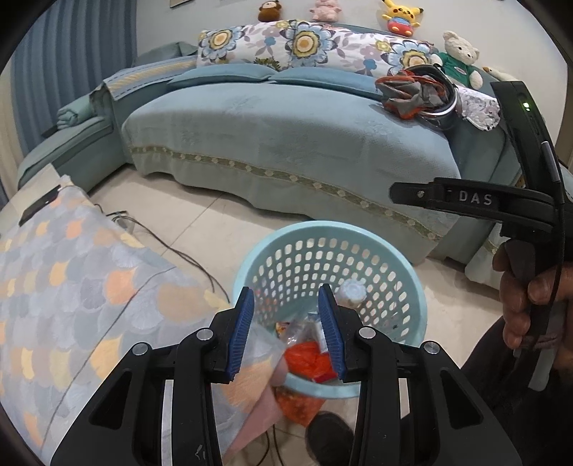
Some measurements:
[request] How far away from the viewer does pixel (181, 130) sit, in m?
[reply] 0.724 m
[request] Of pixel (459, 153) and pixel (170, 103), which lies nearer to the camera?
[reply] Pixel (459, 153)
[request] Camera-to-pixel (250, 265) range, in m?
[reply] 0.293 m
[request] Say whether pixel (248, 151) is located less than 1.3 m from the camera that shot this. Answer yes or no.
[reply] Yes
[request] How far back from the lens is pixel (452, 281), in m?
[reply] 0.654 m
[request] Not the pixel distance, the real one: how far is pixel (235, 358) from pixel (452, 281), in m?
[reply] 0.879 m
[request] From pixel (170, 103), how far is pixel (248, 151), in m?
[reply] 0.485 m
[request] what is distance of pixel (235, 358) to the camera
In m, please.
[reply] 0.072 m
